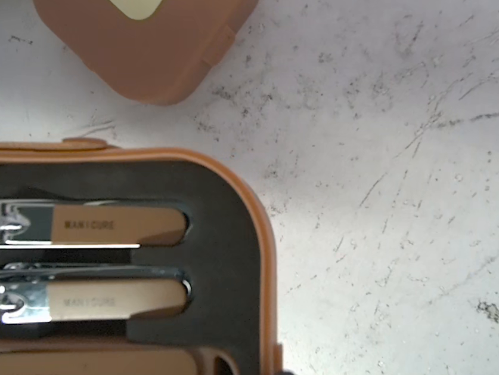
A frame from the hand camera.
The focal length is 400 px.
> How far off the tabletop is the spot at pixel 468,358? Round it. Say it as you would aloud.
zero centimetres
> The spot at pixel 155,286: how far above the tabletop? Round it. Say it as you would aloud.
fourteen centimetres
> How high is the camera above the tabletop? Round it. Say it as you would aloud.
twenty-three centimetres
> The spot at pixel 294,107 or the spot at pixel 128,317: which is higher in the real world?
the spot at pixel 128,317
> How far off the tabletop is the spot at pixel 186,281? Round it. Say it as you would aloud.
fourteen centimetres
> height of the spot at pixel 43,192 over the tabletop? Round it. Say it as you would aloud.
fourteen centimetres
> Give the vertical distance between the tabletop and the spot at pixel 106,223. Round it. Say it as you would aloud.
fourteen centimetres
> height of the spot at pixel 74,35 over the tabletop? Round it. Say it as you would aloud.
three centimetres
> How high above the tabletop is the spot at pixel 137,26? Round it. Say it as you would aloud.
three centimetres
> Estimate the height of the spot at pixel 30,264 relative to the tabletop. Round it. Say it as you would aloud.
fourteen centimetres
